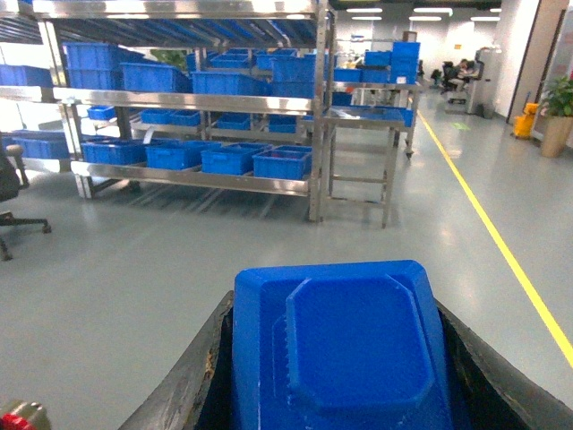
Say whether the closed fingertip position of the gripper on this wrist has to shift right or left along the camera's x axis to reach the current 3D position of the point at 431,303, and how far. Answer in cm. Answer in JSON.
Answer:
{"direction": "right", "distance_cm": 2.2}

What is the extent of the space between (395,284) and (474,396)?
26 mm

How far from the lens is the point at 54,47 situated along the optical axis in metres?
2.492

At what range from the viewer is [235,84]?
2.240 m

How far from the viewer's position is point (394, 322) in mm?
72

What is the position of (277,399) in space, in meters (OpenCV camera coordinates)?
(-0.003, 0.032, 0.066)

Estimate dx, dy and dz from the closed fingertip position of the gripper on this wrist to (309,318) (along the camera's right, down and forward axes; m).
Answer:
(-0.006, -0.004, -0.029)

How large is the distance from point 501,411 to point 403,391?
0.056 feet

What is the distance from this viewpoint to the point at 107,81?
234.9 centimetres

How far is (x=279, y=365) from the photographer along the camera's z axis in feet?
0.221

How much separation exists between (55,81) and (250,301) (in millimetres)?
3150

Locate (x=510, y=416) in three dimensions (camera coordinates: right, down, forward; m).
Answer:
(0.037, 0.033, 0.061)

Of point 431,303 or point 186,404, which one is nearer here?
point 186,404

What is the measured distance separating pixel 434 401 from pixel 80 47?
289.4 centimetres

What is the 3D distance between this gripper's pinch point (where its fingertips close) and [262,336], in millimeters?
33

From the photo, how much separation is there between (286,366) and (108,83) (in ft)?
9.027

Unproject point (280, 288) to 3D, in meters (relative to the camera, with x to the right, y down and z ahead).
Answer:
(-0.003, 0.013, 0.074)

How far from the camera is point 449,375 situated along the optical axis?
0.076 m

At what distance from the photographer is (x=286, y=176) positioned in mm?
2380

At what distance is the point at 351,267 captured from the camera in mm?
78

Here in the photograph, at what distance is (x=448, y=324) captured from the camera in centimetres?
7.9
